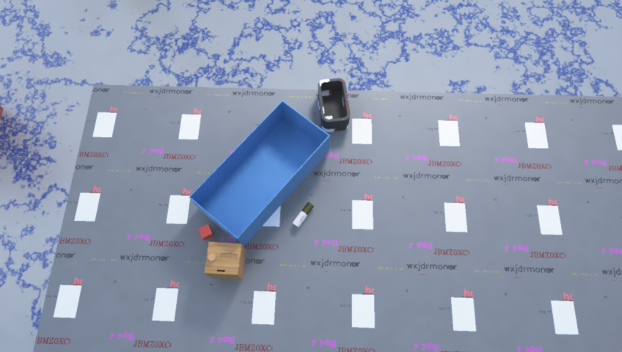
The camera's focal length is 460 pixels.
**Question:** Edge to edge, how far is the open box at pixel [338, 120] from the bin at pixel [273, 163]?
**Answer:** About 36 millimeters.

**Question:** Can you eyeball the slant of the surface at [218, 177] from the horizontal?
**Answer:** About 90°.

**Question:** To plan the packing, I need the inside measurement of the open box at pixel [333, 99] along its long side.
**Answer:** About 107 millimeters.

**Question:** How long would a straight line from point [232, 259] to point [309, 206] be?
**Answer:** About 225 millimeters.

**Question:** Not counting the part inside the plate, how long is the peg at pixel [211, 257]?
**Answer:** About 8 millimeters.

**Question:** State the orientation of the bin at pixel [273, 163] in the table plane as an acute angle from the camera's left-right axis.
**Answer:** About 50°.

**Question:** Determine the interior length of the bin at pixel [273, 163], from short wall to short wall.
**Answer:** About 318 millimeters.

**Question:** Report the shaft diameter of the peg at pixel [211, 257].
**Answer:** About 17 millimeters.

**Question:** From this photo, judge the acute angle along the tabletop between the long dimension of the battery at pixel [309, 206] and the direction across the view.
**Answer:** About 55°.

